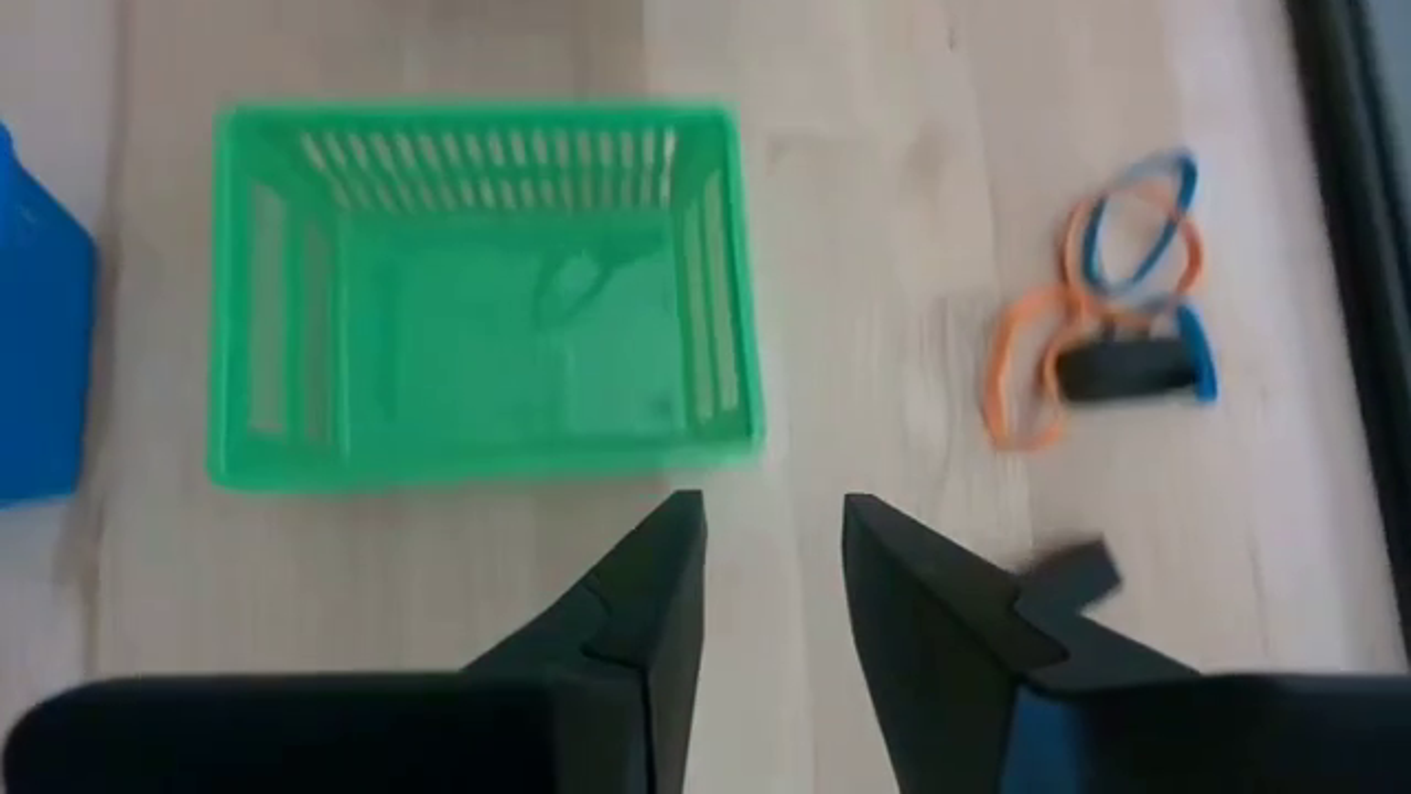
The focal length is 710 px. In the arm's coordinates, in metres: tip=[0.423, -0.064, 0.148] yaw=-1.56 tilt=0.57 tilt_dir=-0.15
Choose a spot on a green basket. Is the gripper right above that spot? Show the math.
Green basket: at (488, 298)
Where the gripper would land: (692, 536)
Gap right in the image ~ -0.076 m
Gap up in the image ~ 0.085 m
Image right, in the arm's axes = (cos(yaw), sin(yaw)) = (cos(-1.56), sin(-1.56)) = (0.011, -1.000)
Image up, in the arm's axes = (-sin(yaw), cos(yaw)) = (1.000, 0.011)
Move = gap right * image right + gap up * image up = -0.076 * (0.011, -1.000) + 0.085 * (1.000, 0.011) = (0.084, 0.077) m
Goal = tip + move = (0.423, -0.064) + (0.084, 0.077) = (0.507, 0.013) m
Distance to move = sqrt(0.084**2 + 0.077**2) = 0.114 m
Lined up (within 0.02 m)? 0.114 >= 0.02, so no
